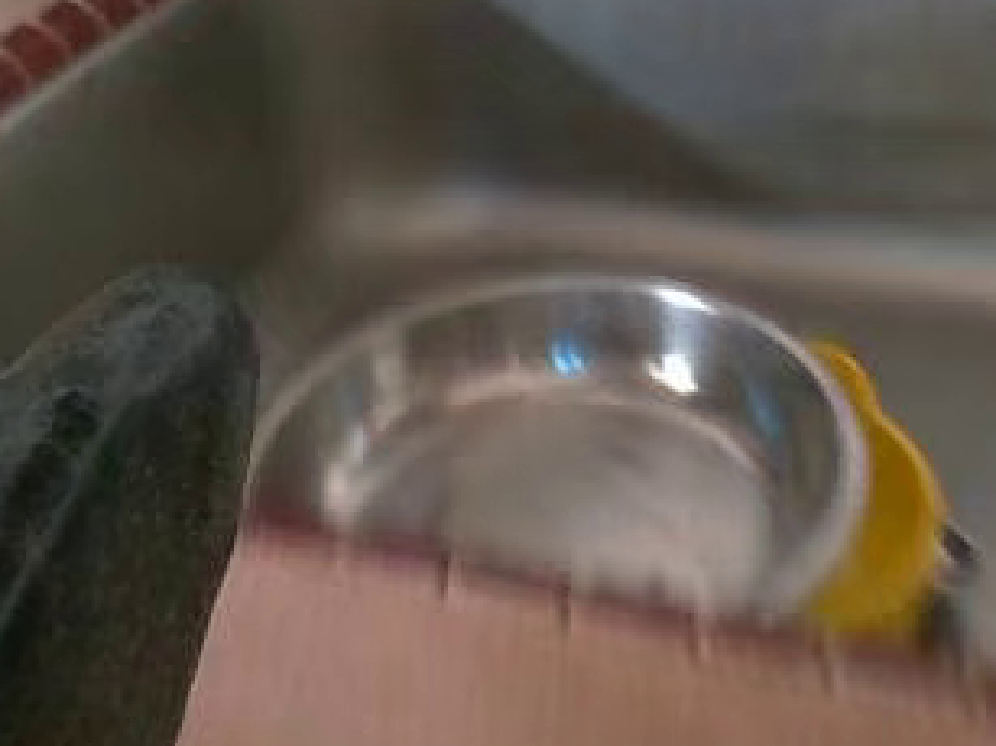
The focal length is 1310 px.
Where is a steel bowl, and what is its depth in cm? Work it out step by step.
Position in the image: (624, 436)
Endpoints: (301, 372), (864, 484)
Span in the image = √((864 − 301)² + (484 − 372)²) = 574 px
Actual span ≈ 16.7 cm
Depth = focal length × actual span / span in the image = 1310 × 16.7 / 574 = 38.1 cm
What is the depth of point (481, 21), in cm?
52.3
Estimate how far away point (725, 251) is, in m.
0.536
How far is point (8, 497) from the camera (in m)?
0.066
